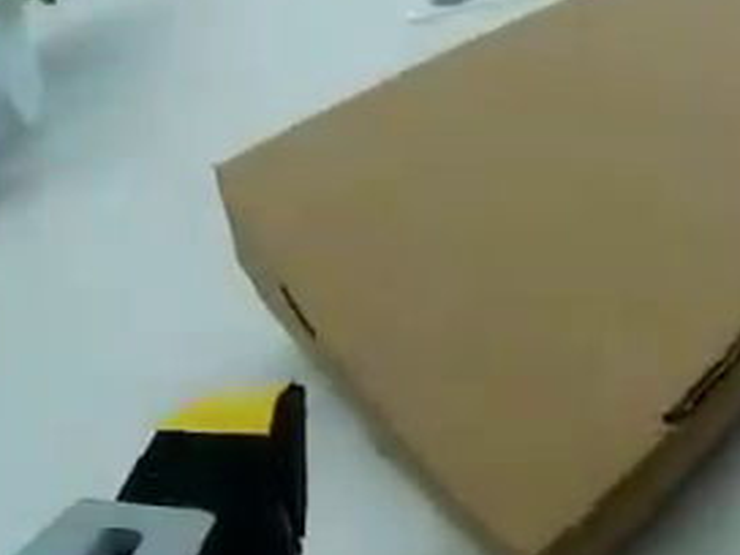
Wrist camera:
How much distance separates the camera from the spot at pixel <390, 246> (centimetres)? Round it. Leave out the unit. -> 15
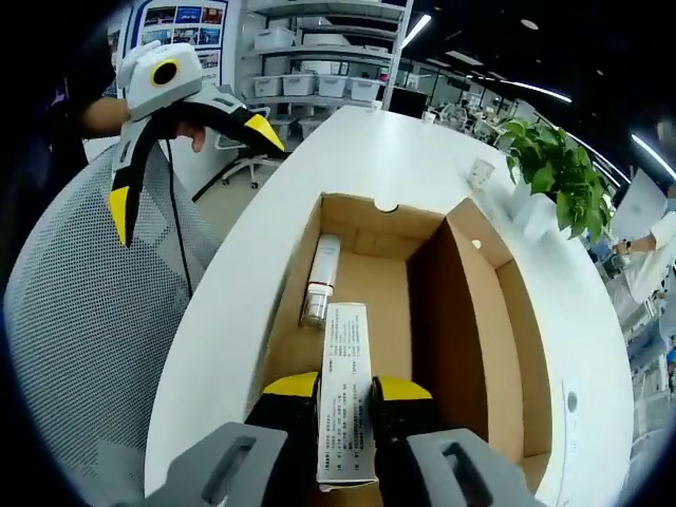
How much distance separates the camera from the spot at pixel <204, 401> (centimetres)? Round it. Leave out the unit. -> 16
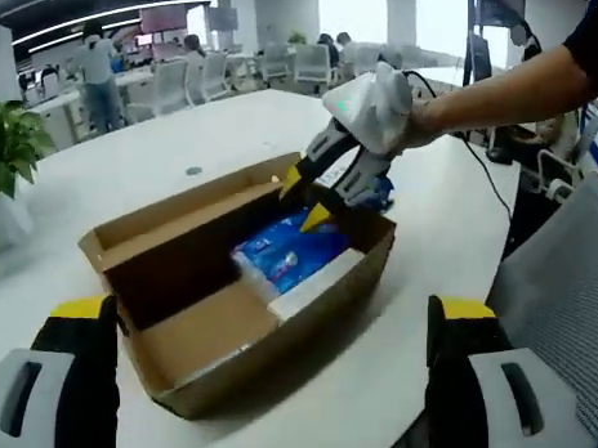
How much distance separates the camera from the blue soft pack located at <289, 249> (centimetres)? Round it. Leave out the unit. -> 32
